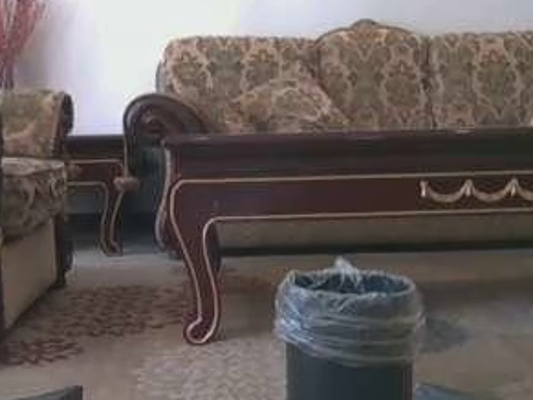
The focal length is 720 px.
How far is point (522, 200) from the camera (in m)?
1.735
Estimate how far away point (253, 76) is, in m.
3.422
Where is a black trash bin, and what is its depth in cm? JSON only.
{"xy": [350, 323], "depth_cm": 113.8}
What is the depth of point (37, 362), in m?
1.687
